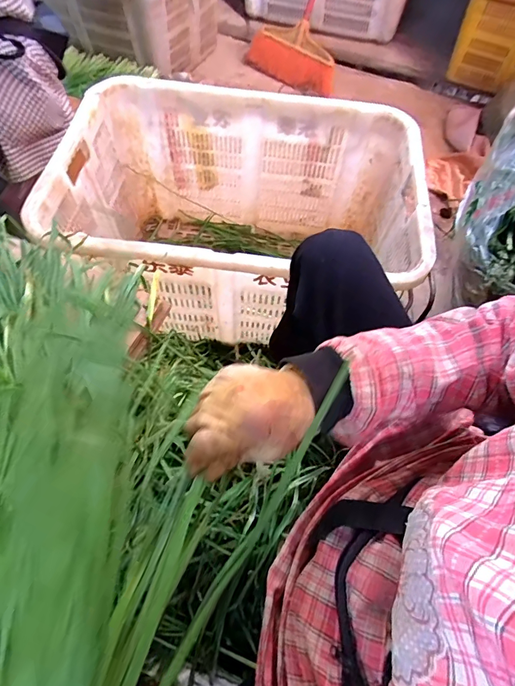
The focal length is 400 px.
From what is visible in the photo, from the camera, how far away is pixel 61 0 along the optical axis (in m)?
1.242

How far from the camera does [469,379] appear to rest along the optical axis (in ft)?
1.161

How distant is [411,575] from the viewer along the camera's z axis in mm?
254

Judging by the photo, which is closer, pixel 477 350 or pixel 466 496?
pixel 466 496

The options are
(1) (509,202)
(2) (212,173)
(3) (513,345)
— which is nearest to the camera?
(3) (513,345)

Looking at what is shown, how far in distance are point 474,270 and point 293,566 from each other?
1.702 ft

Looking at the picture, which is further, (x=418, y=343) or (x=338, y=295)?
(x=338, y=295)

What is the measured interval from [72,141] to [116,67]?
81.9cm

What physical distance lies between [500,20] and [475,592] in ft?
5.404

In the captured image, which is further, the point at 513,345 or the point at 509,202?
the point at 509,202

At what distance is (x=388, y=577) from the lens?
1.028ft

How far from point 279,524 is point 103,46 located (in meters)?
1.524

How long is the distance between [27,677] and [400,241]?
2.456 ft

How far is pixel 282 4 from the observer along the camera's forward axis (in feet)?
4.710

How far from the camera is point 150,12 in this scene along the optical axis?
1.186m

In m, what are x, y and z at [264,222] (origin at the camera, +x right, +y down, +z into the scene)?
(0.020, -0.327, 1.096)

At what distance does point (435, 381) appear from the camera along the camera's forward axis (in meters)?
0.342

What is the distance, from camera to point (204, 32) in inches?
57.82

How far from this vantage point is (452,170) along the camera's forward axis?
1247 mm

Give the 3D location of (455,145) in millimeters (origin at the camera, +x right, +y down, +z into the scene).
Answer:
(651, -649, 1322)

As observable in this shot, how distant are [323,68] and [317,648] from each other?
1.624 metres

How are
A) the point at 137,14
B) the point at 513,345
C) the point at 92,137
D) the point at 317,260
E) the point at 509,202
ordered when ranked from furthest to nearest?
the point at 137,14 > the point at 92,137 > the point at 509,202 > the point at 317,260 > the point at 513,345

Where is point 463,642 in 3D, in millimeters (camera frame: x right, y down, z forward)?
(110, 160, 216)
